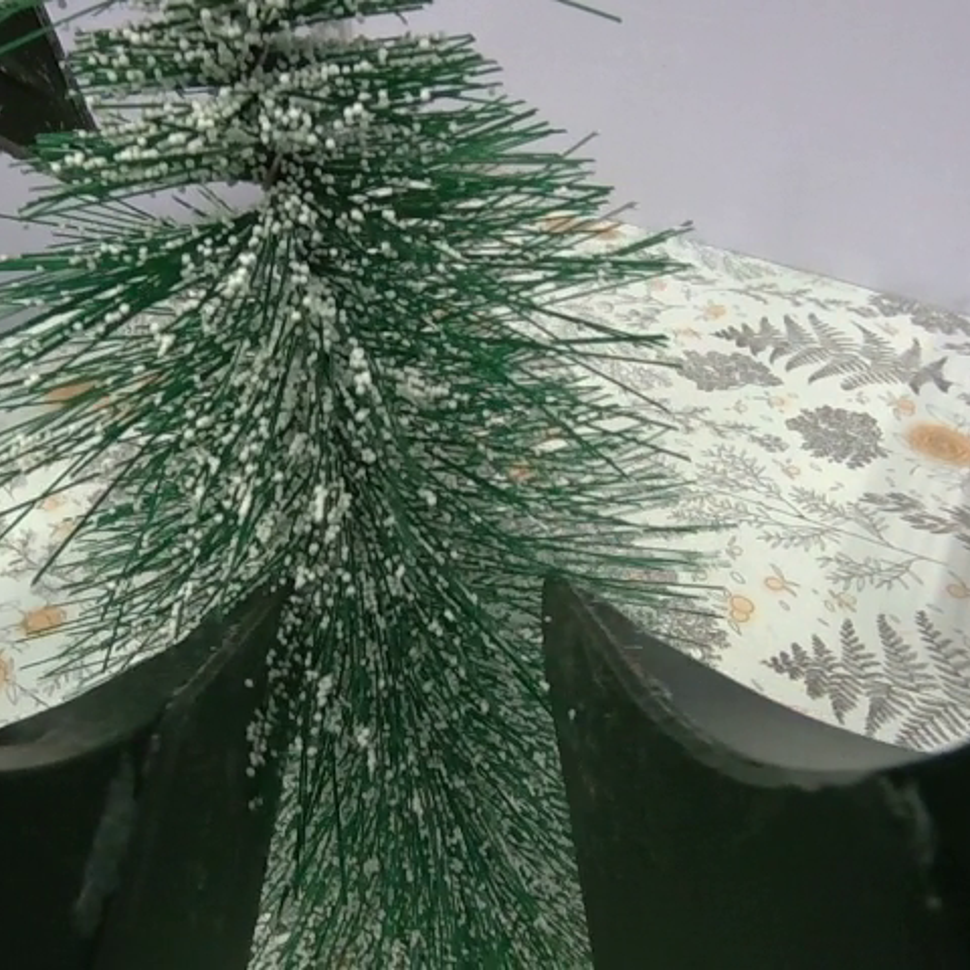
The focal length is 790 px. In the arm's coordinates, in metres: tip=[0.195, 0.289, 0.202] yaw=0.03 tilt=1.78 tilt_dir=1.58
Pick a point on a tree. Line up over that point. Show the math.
Tree: pixel (332, 384)
Spot straight below the gripper: (414, 596)
Gap right in the image ≈ -0.011 m
Gap up in the image ≈ 0.012 m
Image right, in the arm's axes = (cos(yaw), sin(yaw)) = (cos(0.03), sin(0.03)) = (1.000, 0.030)
Image up, in the arm's axes = (-sin(yaw), cos(yaw)) = (-0.030, 1.000)
Move = gap right * image right + gap up * image up = -0.011 * (1.000, 0.030) + 0.012 * (-0.030, 1.000) = (-0.011, 0.012) m
Target = tip + move = (0.195, 0.289) + (-0.011, 0.012) = (0.184, 0.301) m
Length of the move = sqrt((-0.011)^2 + 0.012^2) = 0.016 m
Lined up to begin with (within 0.02 m)? 0.016 < 0.02, so yes
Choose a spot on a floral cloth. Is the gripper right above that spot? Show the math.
Floral cloth: pixel (863, 425)
Spot straight below the gripper: (414, 596)
Gap right in the image ≈ 0.267 m
Gap up in the image ≈ 0.308 m
Image right, in the arm's axes = (cos(yaw), sin(yaw)) = (cos(0.03), sin(0.03)) = (1.000, 0.030)
Image up, in the arm's axes = (-sin(yaw), cos(yaw)) = (-0.030, 1.000)
Move = gap right * image right + gap up * image up = 0.267 * (1.000, 0.030) + 0.308 * (-0.030, 1.000) = (0.258, 0.316) m
Target = tip + move = (0.195, 0.289) + (0.258, 0.316) = (0.453, 0.605) m
Length of the move = sqrt(0.258^2 + 0.316^2) = 0.408 m
Lined up (within 0.02 m)? 0.408 >= 0.02, so no
